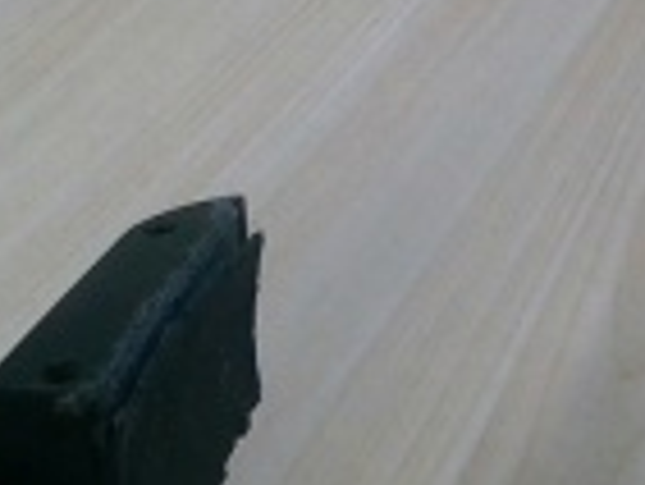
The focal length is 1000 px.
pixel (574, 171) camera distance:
0.182m
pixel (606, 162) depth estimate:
0.183m
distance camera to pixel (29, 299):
0.170m
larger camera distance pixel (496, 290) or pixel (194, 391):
Pixel (496, 290)
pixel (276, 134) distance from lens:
0.188m
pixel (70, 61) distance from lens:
0.198m
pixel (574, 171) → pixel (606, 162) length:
0.007m
